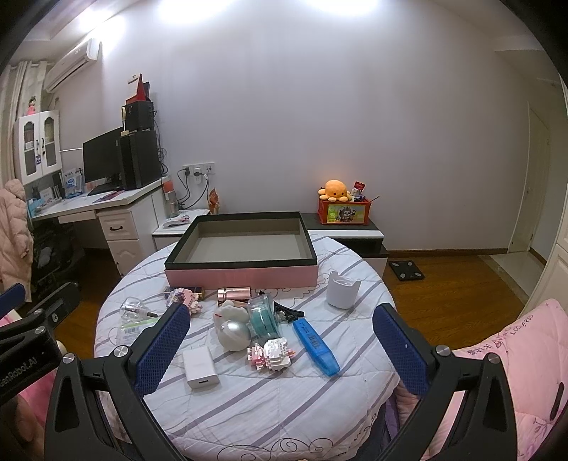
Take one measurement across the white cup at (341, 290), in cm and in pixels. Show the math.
True span ~ 5.2 cm
Edge pixels: (326, 286), (357, 295)
Apparent span = sqrt((357 - 326)**2 + (295 - 286)**2) = 32 px
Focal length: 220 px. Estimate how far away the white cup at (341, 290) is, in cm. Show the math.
Distance from the camera = focal length * true span / apparent span = 220 * 5.2 / 32 = 35.8 cm
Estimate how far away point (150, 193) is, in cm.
121.9
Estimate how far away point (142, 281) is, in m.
0.396
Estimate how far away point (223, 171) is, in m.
1.448
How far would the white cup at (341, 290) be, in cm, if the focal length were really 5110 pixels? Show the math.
Distance from the camera = focal length * true span / apparent span = 5110 * 5.2 / 32 = 830.4 cm
